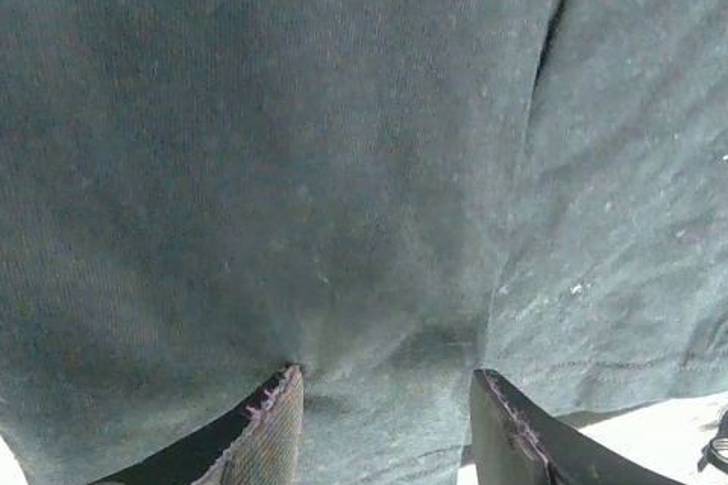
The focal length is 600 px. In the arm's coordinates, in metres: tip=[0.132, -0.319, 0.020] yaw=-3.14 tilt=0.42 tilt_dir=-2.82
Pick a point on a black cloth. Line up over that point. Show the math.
Black cloth: at (389, 162)
Spot straight below the gripper: (377, 355)
Offset right in the image ≈ 0.004 m
Offset up in the image ≈ 0.054 m
Image right, in the arm's axes = (cos(yaw), sin(yaw)) = (cos(-3.14), sin(-3.14)) = (-1.000, -0.002)
Image up, in the arm's axes = (-sin(yaw), cos(yaw)) = (0.002, -1.000)
Move = offset right * image right + offset up * image up = 0.004 * (-1.000, -0.002) + 0.054 * (0.002, -1.000) = (-0.004, -0.054) m
Goal = tip + move = (0.132, -0.319) + (-0.004, -0.054) = (0.128, -0.373) m
Length of the move = sqrt((-0.004)^2 + (-0.054)^2) = 0.054 m
Lined up already (within 0.02 m)? 0.054 >= 0.02, so no
